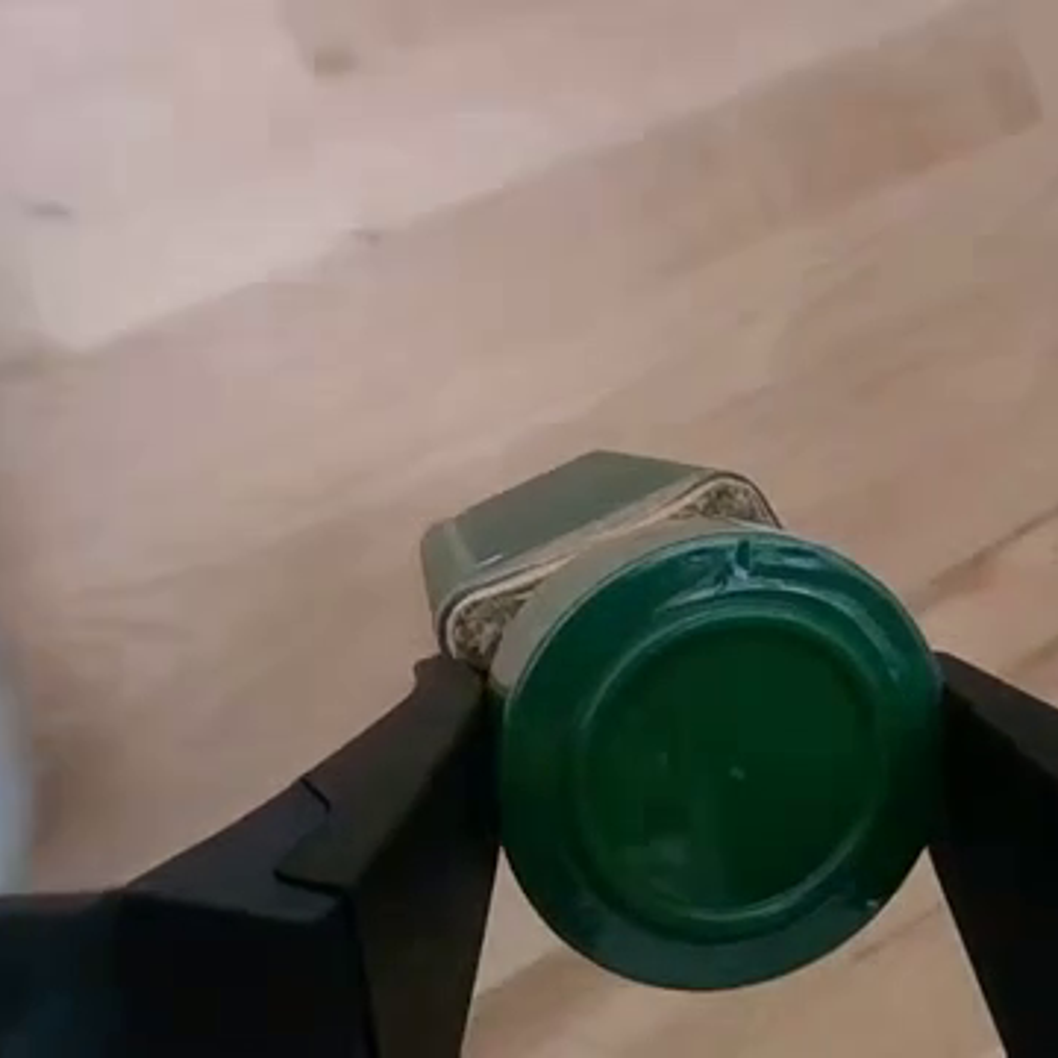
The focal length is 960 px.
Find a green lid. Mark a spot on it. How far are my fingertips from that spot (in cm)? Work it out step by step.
Where the fingertips would meet: pixel (692, 705), depth ~ 11.0 cm
Green lid: pixel (718, 762), depth ~ 8.9 cm
Forward = object depth - fingertip depth = 8.9 - 11.0 = -2.1 cm
Right of the fingertips ~ 0.1 cm
Down from the fingertips ~ 0.2 cm
Distance = sqrt(forward**2 + right**2 + down**2) = sqrt((-2.1)**2 + 0.1**2 + 0.2**2) = 2.1 cm
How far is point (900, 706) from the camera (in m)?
0.091
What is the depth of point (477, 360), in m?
0.302
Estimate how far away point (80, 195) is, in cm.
26.4
